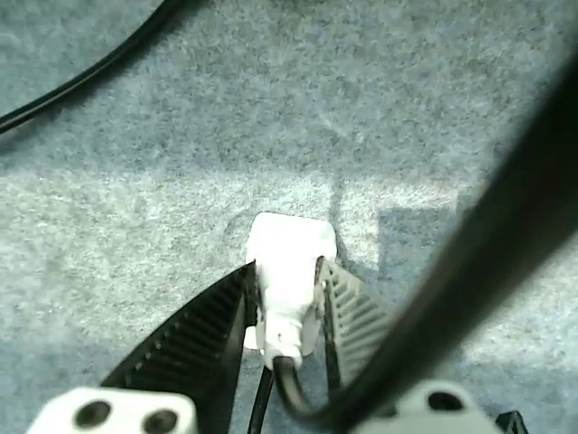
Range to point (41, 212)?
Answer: 5.7 inches from the camera.
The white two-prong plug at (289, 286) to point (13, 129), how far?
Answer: I get 4.1 inches.
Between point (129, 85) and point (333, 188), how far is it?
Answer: 2.9 inches
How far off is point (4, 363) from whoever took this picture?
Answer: Roughly 6.8 inches from the viewpoint.
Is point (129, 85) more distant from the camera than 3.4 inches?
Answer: Yes
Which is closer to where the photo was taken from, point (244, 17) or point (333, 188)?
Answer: Point (244, 17) is closer to the camera.
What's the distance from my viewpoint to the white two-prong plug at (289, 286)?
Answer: About 5.4 inches.
